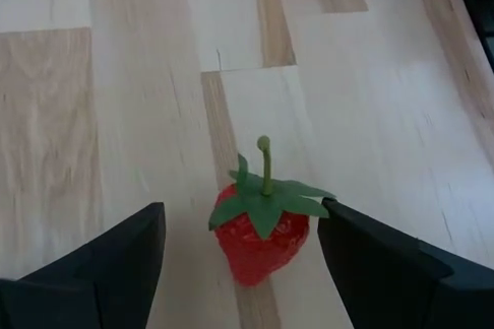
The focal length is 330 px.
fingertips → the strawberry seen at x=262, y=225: 1.8 cm
